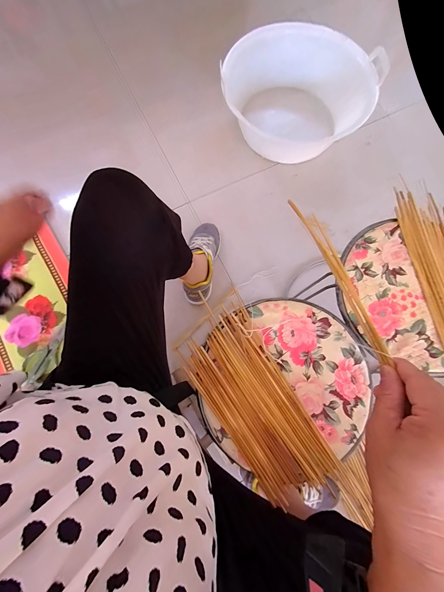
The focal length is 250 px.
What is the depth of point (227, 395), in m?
0.392
